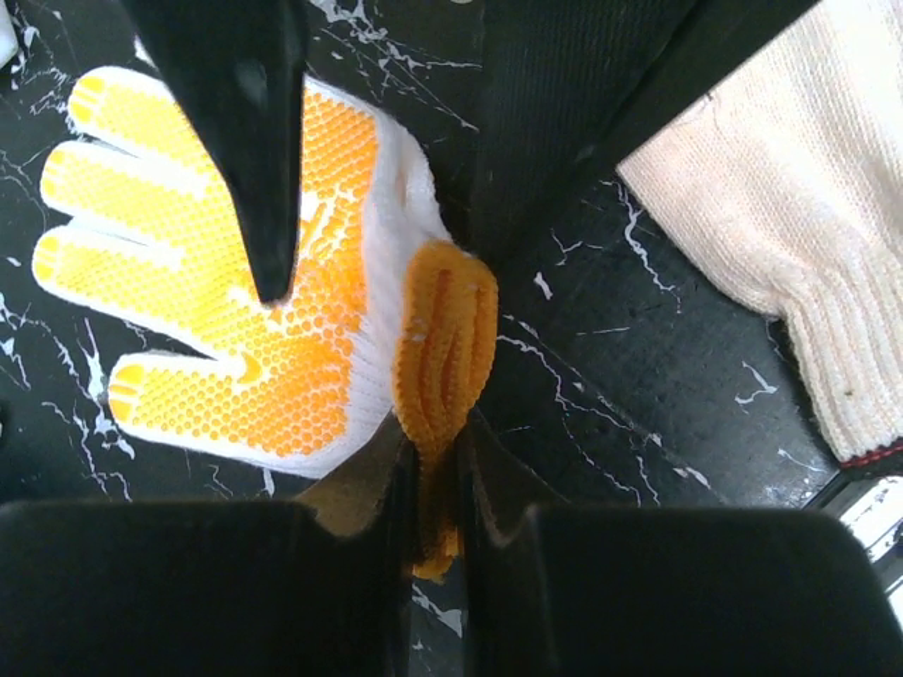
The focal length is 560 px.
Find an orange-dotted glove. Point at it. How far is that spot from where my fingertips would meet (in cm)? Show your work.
Where the fingertips would meet: pixel (437, 413), depth ≈ 14.9 cm
Orange-dotted glove: pixel (384, 327), depth ≈ 15.5 cm
Forward = object depth − fingertip depth = 15.5 − 14.9 = 0.6 cm
Right of the fingertips ≈ -1.5 cm
Down from the fingertips ≈ -2.3 cm
Straight-line distance = √(forward² + right² + down²) = √(0.6² + (-1.5)² + (-2.3)²) = 2.8 cm
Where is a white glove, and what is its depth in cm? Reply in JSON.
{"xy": [772, 182], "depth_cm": 14.2}
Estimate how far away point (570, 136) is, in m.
0.084
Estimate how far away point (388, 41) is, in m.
0.192
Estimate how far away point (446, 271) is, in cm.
10.8
